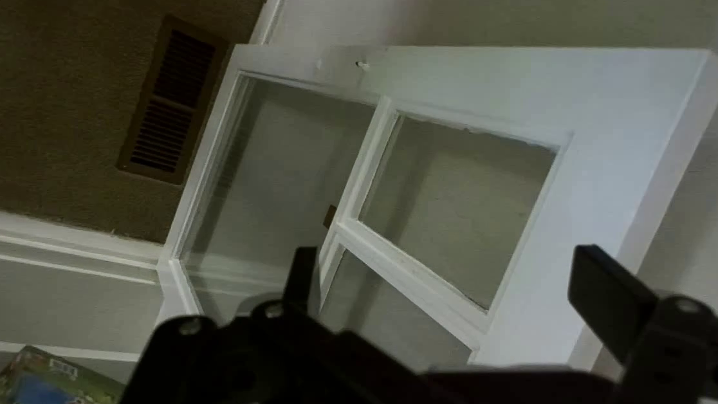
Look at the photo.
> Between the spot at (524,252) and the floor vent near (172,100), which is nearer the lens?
The spot at (524,252) is in front.
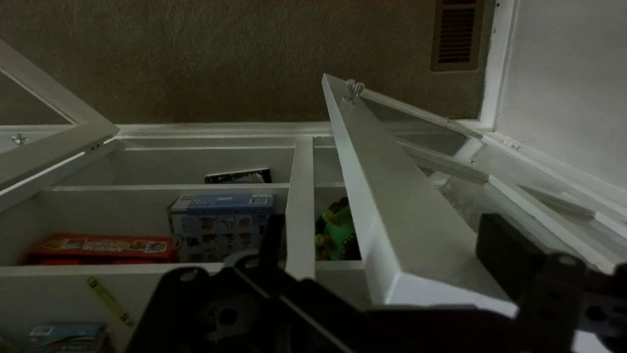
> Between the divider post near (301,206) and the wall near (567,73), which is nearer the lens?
The divider post is in front.
